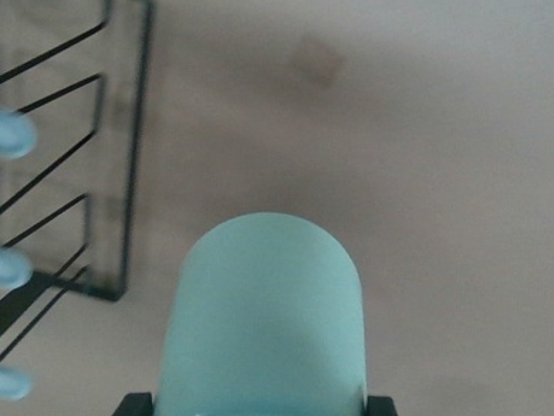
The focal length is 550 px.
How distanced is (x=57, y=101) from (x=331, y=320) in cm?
30.4

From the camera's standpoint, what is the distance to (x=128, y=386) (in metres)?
0.480

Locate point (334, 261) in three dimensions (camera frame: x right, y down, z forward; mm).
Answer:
(19, 18, 181)

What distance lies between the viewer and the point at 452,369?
1.370ft

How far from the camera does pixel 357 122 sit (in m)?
0.355

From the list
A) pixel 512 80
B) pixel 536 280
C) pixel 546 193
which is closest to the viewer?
pixel 512 80

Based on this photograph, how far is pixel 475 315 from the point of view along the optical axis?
0.396 meters

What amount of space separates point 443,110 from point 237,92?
0.132 metres

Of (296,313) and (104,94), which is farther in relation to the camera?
(104,94)

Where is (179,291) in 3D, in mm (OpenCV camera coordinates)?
(-32, 28, 183)

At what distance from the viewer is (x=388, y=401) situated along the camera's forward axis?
0.477 feet

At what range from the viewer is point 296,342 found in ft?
0.461

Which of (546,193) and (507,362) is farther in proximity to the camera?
(507,362)

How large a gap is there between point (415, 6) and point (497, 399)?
0.303m

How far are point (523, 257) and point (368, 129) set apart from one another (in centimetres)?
14.1

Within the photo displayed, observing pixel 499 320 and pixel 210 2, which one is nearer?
pixel 210 2

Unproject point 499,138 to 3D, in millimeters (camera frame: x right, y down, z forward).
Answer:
(141, -44, 344)

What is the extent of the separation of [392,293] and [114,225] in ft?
0.700

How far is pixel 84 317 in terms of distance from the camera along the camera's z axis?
457mm

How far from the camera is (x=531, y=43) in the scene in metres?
0.319

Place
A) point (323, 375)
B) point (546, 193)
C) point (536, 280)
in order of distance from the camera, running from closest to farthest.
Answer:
point (323, 375), point (546, 193), point (536, 280)

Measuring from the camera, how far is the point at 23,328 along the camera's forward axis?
472 mm
